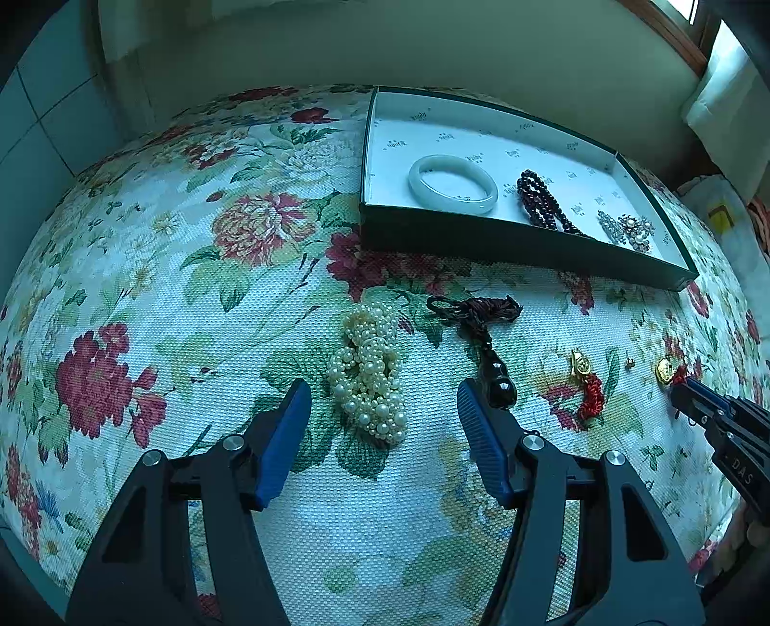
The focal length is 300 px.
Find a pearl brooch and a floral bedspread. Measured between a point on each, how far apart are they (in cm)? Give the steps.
Pearl brooch: at (365, 370), depth ≈ 12.4 cm
Floral bedspread: at (198, 272), depth ≈ 15.7 cm
Offset across the image ≈ 11.7 cm
Depth offset = 15.7 − 12.4 = 3.3 cm
Straight-line distance = √(offset across the image² + depth offset²) = √(11.7² + 3.3²) = 12.2 cm
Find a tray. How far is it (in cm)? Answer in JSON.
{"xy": [410, 124], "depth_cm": 26.5}
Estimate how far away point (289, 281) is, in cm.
15.9
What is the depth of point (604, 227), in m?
0.216
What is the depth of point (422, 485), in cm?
11.3
